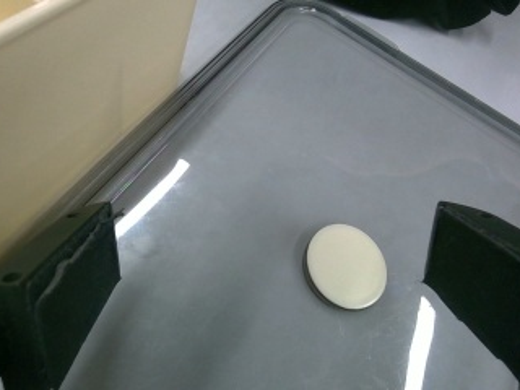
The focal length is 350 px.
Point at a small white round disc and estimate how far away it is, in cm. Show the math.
Location: (346, 264)
Opposite edges: (346, 226), (346, 307)
Span in the image = 307 - 226 = 81 px
Physical span ≈ 3.4 cm
Depth = focal length · physical span / span in the image = 350 · 3.4 / 81 = 14.7 cm
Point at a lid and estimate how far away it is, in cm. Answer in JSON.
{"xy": [316, 134], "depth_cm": 17.6}
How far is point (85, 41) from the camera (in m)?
0.087
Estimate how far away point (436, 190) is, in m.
0.179
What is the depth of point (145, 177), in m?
0.143
